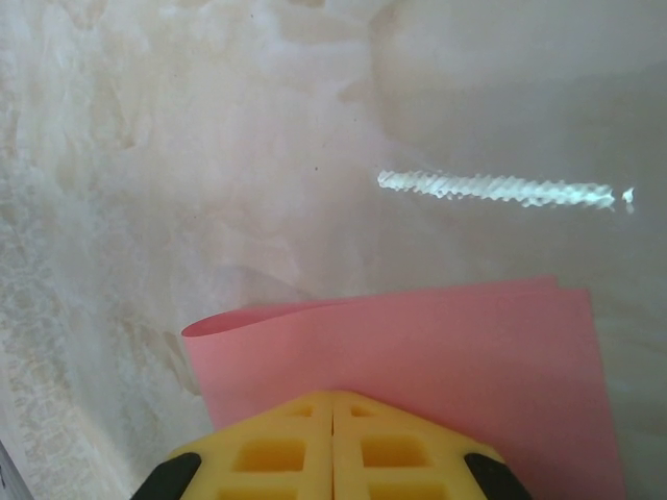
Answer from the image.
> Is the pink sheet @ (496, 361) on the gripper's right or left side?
right
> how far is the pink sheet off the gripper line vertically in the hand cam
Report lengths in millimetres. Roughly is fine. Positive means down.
-27
